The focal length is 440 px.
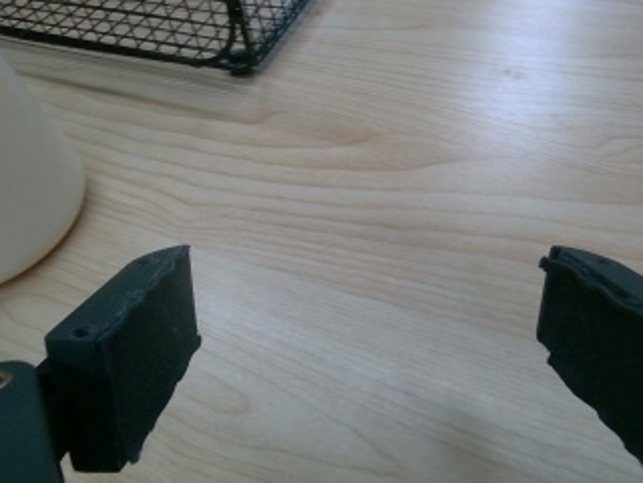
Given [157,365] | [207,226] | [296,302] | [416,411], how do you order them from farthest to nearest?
[207,226]
[296,302]
[416,411]
[157,365]

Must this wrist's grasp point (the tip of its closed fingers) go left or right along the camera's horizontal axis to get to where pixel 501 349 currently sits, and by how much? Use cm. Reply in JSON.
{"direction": "right", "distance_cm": 4.7}

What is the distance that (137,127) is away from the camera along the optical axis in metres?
0.216

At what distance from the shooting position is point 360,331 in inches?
5.76

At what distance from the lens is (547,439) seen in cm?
12.3

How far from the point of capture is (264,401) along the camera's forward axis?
0.444 feet

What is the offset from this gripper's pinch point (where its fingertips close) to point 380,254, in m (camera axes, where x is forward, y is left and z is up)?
(0.051, -0.011, 0.002)

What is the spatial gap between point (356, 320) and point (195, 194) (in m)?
0.090

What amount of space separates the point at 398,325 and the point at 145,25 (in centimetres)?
24.1

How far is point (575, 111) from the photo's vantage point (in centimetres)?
20.1

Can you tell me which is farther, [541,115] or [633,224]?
[541,115]

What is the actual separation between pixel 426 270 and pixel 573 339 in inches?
3.11

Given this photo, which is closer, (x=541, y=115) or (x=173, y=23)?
(x=541, y=115)

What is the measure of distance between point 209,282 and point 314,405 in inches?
2.33

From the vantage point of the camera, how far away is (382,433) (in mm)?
127

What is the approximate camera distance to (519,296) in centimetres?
14.9

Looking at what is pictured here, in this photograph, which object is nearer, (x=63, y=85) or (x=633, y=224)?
(x=633, y=224)

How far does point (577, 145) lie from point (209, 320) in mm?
170

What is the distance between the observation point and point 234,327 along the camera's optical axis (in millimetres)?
151

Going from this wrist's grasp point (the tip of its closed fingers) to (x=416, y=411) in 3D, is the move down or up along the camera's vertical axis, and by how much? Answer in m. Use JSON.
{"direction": "down", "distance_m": 0.045}

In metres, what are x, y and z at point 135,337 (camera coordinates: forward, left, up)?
(0.070, 0.029, -0.015)

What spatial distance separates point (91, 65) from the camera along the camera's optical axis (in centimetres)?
25.1

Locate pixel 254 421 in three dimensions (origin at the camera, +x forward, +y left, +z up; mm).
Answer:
(132, 20, -54)

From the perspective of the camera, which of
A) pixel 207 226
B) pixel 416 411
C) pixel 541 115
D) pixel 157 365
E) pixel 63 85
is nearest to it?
pixel 157 365

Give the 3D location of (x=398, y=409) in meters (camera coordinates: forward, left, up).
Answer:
(0.131, -0.023, -0.051)

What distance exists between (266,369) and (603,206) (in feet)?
0.467

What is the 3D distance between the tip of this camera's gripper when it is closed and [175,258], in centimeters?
4.8
